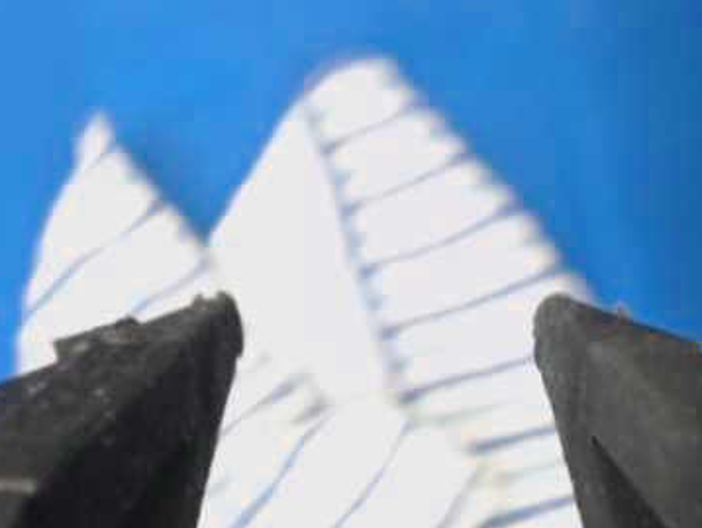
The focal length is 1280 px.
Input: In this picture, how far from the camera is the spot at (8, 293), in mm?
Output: Around 453 millimetres.
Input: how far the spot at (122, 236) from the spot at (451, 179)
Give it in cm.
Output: Straight line: 13.1 centimetres.
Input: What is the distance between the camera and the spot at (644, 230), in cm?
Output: It's 50.2 centimetres away.
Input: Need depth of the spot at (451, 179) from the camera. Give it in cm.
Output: The depth is 49.8 centimetres.
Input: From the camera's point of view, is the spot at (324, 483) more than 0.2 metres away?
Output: Yep.
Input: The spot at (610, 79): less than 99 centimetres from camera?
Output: Yep.
